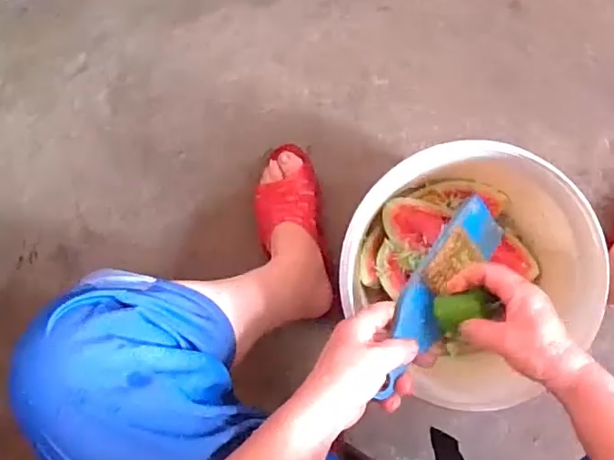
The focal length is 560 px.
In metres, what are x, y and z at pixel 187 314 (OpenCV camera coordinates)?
(-0.106, 0.070, 0.478)

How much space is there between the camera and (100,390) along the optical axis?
1.220ft

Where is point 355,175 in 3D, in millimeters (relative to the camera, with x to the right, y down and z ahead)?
(66, -75, 768)

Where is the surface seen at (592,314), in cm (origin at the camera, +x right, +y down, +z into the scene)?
(28.9, 8.6, 51.1)

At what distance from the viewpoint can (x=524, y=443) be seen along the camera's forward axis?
748 millimetres

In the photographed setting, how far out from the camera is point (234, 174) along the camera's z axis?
2.547 ft

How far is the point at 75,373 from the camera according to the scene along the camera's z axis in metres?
0.366

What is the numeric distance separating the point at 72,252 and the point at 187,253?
20.8cm

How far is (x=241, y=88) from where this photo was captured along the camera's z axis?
30.73 inches

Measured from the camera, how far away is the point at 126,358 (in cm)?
39.2

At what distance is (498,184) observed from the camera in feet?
2.285

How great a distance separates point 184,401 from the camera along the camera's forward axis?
0.401 m

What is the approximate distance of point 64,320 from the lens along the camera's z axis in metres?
0.389
